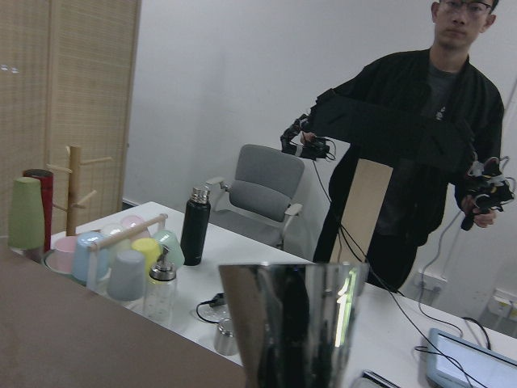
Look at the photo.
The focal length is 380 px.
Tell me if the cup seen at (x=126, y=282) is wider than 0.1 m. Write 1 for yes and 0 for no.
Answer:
0
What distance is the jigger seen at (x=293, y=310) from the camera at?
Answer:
17 cm, roughly.
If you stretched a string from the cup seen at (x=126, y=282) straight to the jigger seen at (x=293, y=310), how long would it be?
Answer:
That's roughly 64 cm.
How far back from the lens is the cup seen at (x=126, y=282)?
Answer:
Depth: 73 cm.
